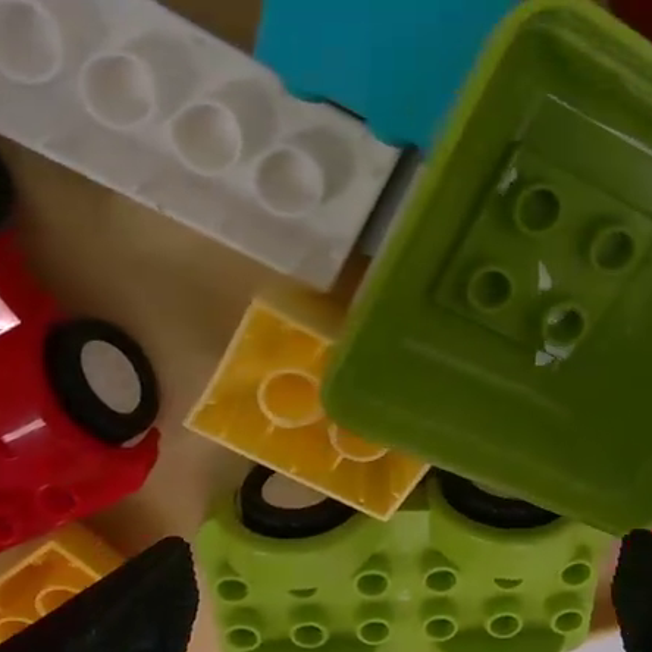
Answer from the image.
<question>For a viewer looking at a mirror reflection of this photo, which item sits on the left-hand side, the white brick seen at (165,110) or the yellow brick seen at (307,413)?</question>
<answer>the yellow brick</answer>
<question>After an up-down flip of the picture, where would the white brick seen at (165,110) sit relative to the yellow brick seen at (307,413): left or right?</question>
<answer>left</answer>
